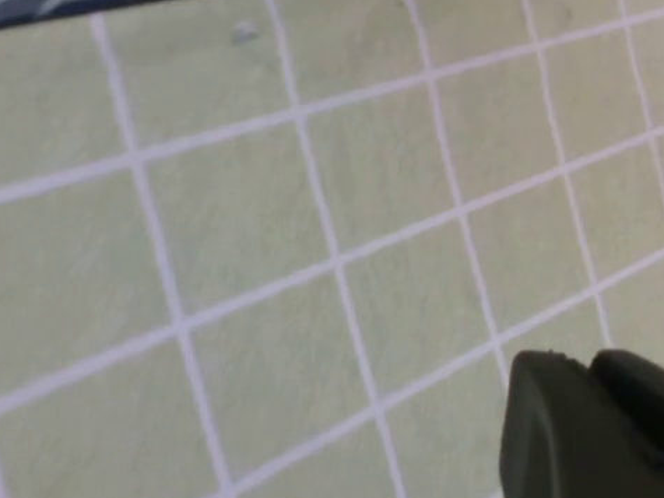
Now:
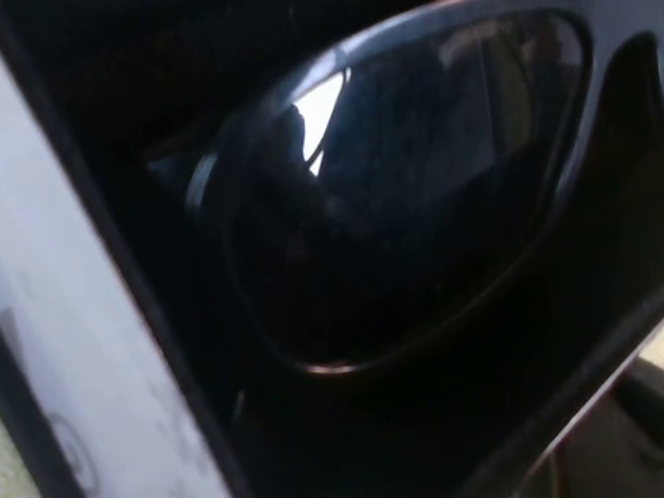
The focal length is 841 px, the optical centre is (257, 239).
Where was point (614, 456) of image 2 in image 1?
on the gripper
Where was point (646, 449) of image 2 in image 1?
on the gripper
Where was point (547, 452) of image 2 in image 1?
on the gripper
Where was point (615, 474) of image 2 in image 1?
on the gripper
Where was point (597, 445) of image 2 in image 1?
on the gripper
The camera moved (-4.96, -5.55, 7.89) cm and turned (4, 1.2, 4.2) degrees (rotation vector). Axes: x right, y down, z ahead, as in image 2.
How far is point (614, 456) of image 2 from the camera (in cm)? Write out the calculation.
In image 1: it moves with the camera, so can't triangulate
Depth ≈ 8.1 cm
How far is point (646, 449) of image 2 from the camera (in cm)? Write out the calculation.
In image 1: it moves with the camera, so can't triangulate
Depth ≈ 8.4 cm
